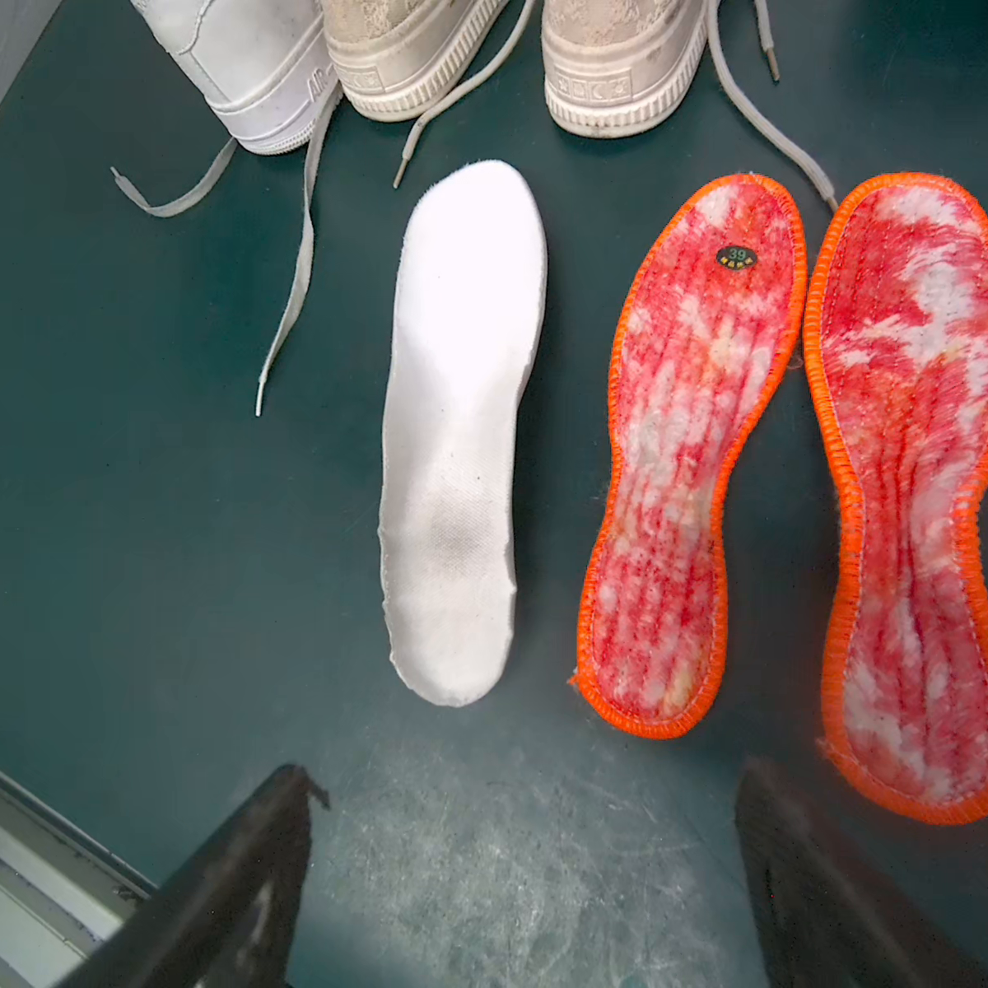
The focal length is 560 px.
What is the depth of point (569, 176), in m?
0.309
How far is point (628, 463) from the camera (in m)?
0.239
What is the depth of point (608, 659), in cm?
21.9
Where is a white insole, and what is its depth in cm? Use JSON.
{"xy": [460, 430], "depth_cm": 25.6}
